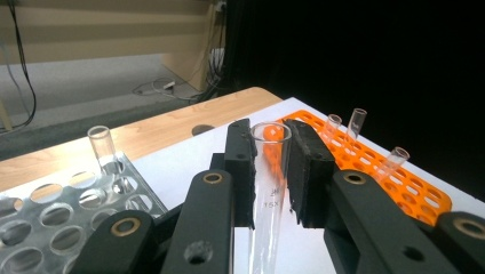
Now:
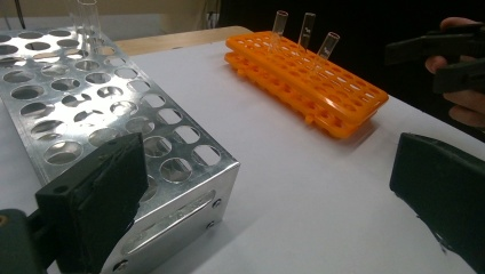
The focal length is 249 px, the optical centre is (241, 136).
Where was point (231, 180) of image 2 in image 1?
out of view
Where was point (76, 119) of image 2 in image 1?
out of view
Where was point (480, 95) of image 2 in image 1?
out of view
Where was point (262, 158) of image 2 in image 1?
out of view
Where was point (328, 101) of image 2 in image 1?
hidden
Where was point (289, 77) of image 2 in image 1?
hidden
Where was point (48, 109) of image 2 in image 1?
out of view
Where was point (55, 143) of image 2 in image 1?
out of view
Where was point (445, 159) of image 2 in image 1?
on the gripper
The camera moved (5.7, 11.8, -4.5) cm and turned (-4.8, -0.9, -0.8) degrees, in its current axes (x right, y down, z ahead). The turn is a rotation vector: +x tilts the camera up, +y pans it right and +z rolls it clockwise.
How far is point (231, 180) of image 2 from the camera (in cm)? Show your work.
Same point in image 1: out of view, so can't triangulate
Depth by eye: about 17.6 cm
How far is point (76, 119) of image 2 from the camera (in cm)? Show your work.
Same point in image 1: out of view, so can't triangulate
Depth by eye: about 16.4 cm
